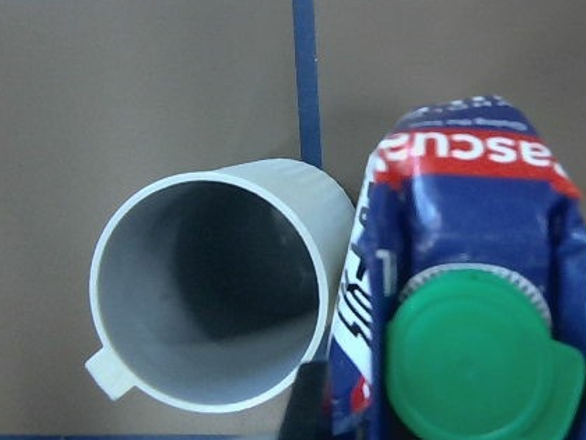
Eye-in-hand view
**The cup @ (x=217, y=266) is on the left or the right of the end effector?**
left

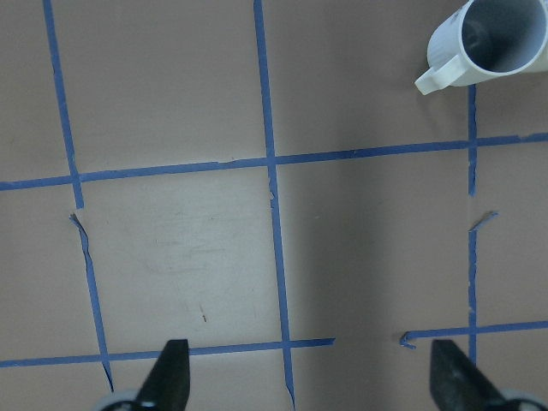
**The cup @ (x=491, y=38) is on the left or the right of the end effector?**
right

